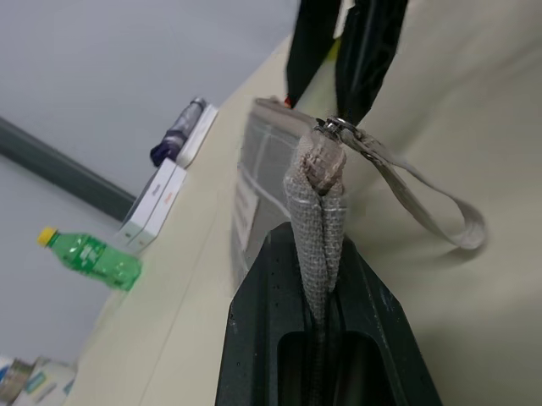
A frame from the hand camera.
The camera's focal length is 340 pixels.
Comparing how far the spot at pixel (298, 227) and the spot at pixel (465, 278) are from the camera, the nearer is the spot at pixel (298, 227).
The spot at pixel (441, 295) has a depth from the camera of 4.6 inches.
Looking at the spot at pixel (326, 373) and the spot at pixel (493, 69), the camera sits closer to the spot at pixel (326, 373).
The image puts the spot at pixel (350, 280) at a depth of 2.6 inches.
